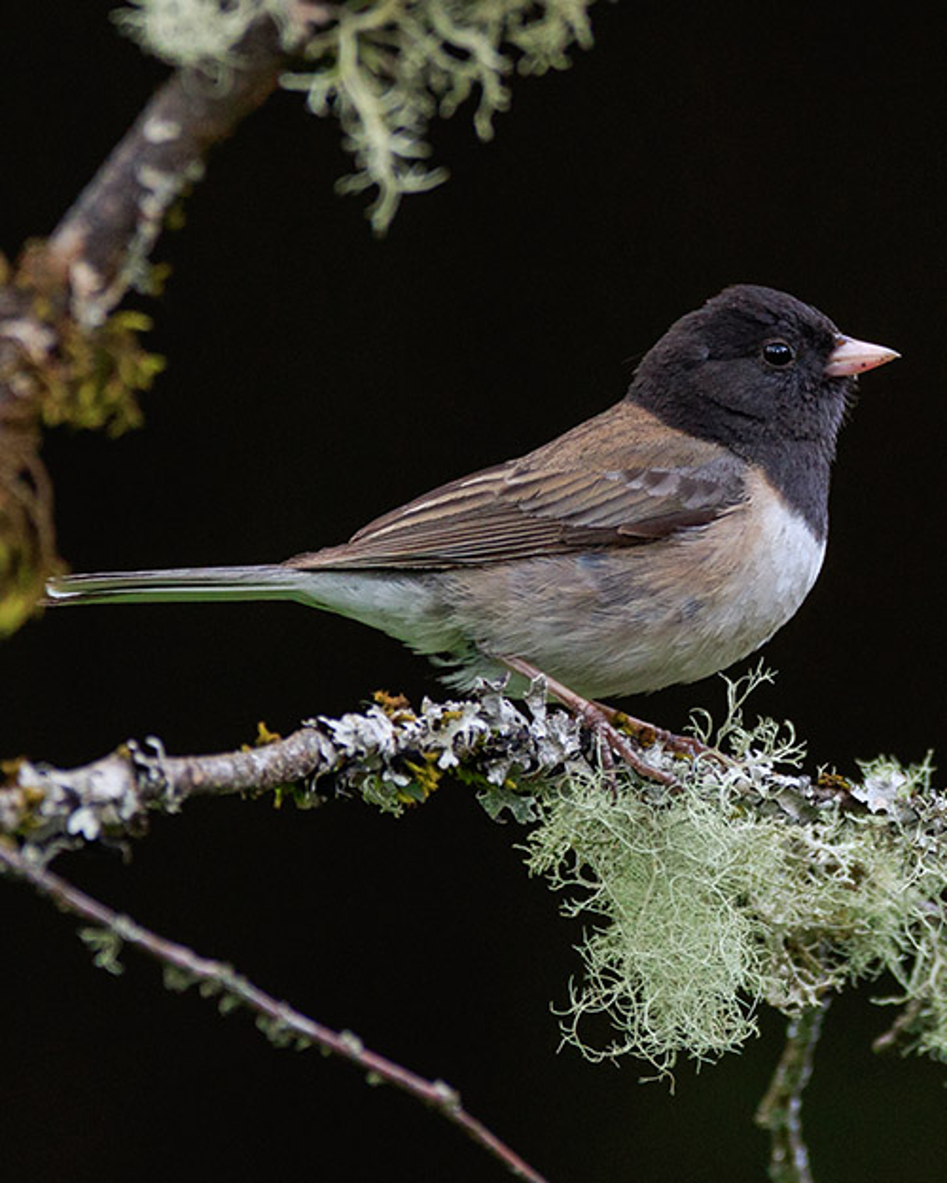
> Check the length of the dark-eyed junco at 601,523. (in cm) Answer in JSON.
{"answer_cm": 14.3}
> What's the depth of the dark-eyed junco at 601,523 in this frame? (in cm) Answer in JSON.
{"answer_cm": 35.1}
